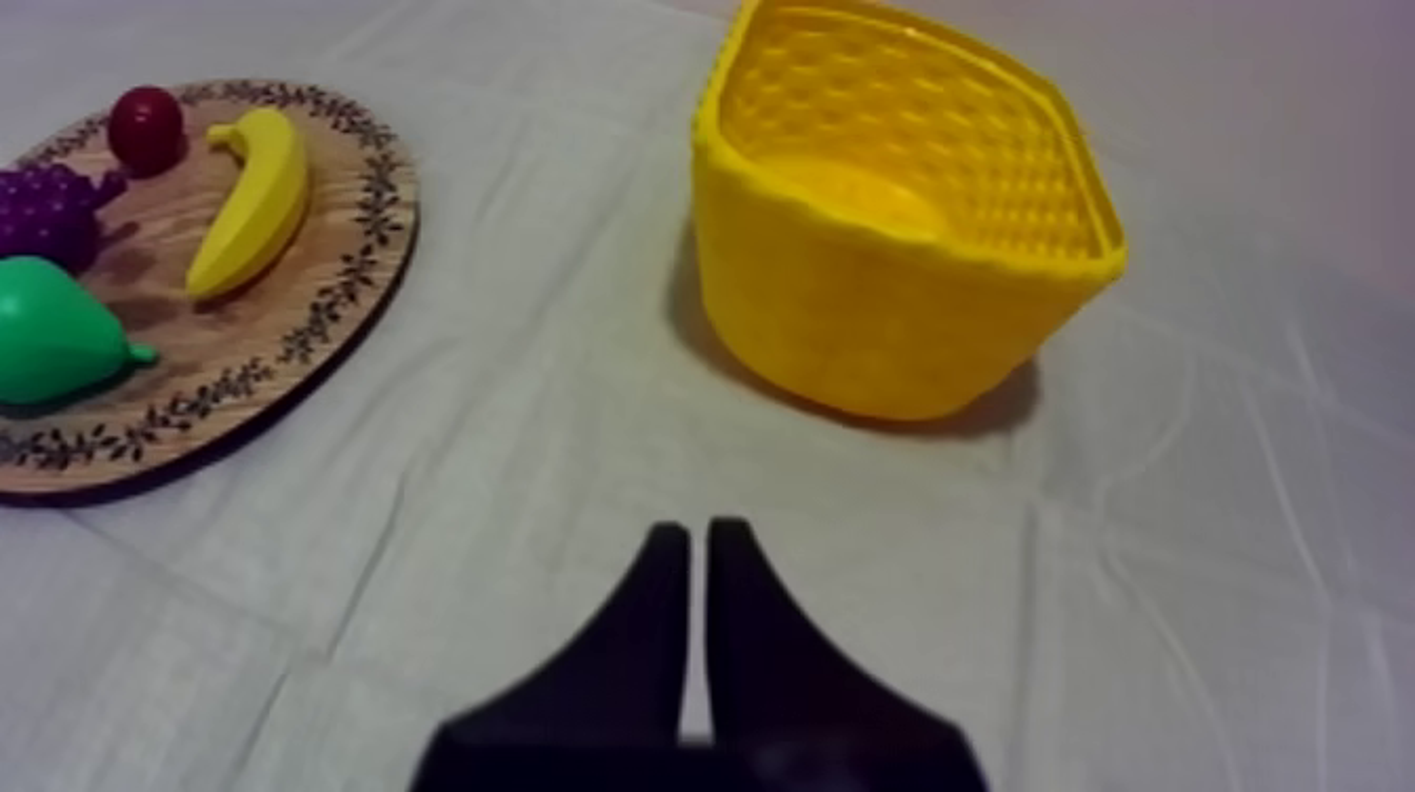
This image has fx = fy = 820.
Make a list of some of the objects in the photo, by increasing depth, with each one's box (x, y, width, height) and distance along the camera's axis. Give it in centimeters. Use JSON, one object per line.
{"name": "green toy pear", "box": [0, 257, 156, 147], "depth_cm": 24.4}
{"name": "round wooden board", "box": [0, 80, 417, 417], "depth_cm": 29.1}
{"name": "yellow toy banana", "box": [185, 107, 125, 192], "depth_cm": 32.2}
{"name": "red toy cherry", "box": [107, 86, 78, 91], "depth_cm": 34.4}
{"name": "yellow plastic basket", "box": [693, 0, 431, 419], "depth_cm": 45.4}

